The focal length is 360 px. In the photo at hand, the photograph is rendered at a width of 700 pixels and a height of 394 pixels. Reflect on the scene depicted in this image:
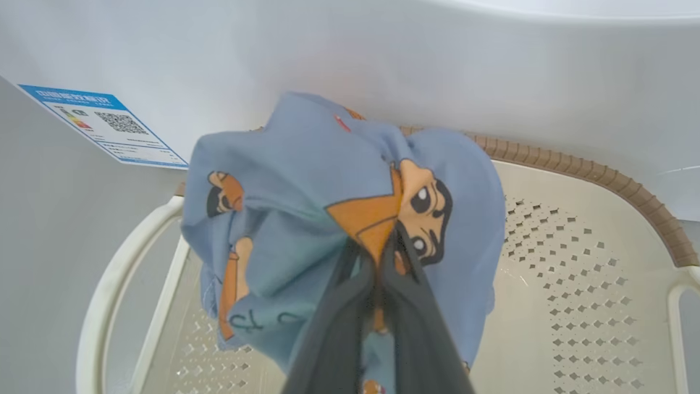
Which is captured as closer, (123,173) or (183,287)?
(183,287)

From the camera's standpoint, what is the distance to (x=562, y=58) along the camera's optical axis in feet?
0.405

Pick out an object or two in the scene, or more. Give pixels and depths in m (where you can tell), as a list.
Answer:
- clothes (289, 205)
- basket (622, 178): 0.173 m
- washing machine (433, 45): 0.129 m

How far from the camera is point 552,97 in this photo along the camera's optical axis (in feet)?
0.478

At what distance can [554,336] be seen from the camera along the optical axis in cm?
26.7

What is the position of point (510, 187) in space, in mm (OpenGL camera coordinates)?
(98, 5, -204)

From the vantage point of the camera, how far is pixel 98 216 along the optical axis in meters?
0.341

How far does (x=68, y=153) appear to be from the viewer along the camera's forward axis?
0.366 metres

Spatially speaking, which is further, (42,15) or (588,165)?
(588,165)

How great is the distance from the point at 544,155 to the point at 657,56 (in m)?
0.078

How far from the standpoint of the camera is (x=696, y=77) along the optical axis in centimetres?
12.0

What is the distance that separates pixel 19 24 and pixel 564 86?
233 millimetres

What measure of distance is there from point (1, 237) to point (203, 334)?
0.873 ft

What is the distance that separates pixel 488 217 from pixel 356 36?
0.272 feet

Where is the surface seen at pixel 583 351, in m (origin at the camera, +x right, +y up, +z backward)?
(0.165, -0.111, -0.238)

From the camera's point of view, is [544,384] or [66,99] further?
[544,384]

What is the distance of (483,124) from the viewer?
174 mm

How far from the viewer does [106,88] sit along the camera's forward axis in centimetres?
19.0
